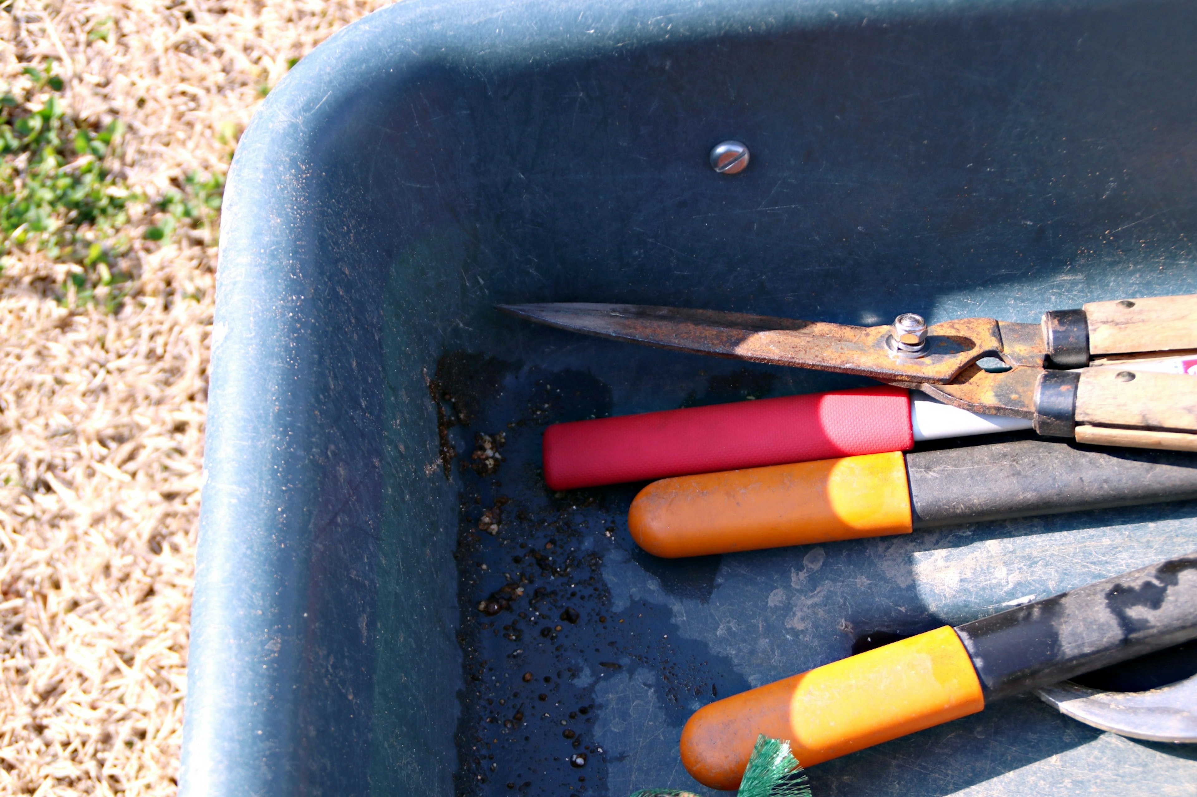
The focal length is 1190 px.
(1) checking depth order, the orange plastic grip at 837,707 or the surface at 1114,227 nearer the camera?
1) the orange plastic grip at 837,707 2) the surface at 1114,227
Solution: 1) the orange plastic grip at 837,707
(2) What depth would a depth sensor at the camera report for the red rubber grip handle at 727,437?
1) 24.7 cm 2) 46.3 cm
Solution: 2) 46.3 cm
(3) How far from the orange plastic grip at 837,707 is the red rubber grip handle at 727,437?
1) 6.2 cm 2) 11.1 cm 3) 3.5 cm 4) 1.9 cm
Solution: 2) 11.1 cm
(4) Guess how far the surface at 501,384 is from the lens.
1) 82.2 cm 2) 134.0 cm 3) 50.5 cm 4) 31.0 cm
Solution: 3) 50.5 cm
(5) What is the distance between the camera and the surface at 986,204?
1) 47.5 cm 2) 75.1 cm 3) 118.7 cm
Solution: 1) 47.5 cm
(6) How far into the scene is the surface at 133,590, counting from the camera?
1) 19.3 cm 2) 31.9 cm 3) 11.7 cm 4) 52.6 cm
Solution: 4) 52.6 cm
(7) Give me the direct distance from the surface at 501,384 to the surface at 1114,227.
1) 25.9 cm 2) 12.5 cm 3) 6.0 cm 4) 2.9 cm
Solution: 1) 25.9 cm
